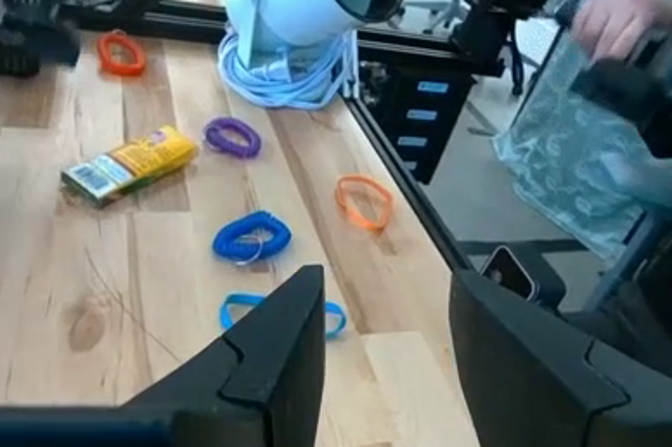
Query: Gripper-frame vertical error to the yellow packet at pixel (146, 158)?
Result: Down by 5.4 cm
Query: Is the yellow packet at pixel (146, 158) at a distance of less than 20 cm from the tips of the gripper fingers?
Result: No
